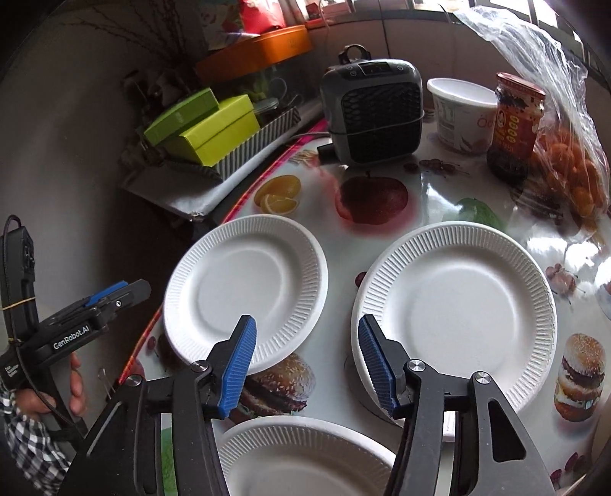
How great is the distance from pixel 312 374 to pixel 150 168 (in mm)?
838

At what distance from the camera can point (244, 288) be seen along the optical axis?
224 mm

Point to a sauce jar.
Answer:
[515,126]

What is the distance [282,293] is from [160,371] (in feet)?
0.541

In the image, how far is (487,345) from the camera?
13.0 centimetres

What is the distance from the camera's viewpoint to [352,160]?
260 mm

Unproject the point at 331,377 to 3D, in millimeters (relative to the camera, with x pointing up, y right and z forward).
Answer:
(-88, 20, 160)

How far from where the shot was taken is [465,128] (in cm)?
22.0

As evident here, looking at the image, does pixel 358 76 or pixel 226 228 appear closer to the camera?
pixel 358 76

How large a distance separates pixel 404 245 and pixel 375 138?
5.24 inches

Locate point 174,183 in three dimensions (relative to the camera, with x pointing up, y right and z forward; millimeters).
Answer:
(176, -302, 465)

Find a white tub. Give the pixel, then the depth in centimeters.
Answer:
(462,114), 20.3 centimeters

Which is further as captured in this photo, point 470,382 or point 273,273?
point 273,273

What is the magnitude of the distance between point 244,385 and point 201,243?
167 mm

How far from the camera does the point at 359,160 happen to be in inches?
10.18

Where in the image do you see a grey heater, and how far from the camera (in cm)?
(372, 114), 20.7 cm

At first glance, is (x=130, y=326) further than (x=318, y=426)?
Yes

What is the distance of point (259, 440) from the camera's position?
12.1cm

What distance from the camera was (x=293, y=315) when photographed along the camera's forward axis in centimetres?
19.1

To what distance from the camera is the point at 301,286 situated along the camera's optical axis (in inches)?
8.17
